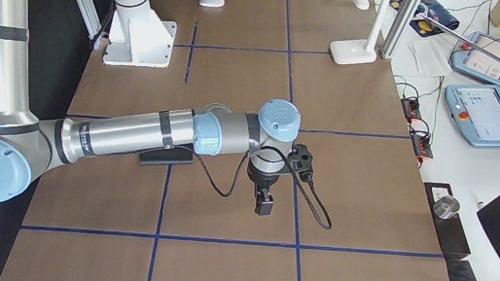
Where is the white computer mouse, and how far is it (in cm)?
(211, 1), 163.1 cm
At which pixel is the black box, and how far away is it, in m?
(450, 232), 1.068 m
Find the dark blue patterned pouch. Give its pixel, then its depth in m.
(426, 7), 1.762 m
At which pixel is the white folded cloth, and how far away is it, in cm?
(427, 57), 158.3 cm
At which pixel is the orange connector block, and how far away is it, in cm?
(419, 135), 129.8 cm
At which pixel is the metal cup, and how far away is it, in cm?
(446, 207), 108.4 cm
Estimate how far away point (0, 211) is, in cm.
109.7
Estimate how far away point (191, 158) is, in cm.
115.7
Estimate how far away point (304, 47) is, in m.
1.48
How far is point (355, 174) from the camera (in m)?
1.14
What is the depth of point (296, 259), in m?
0.99
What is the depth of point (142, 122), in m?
0.74
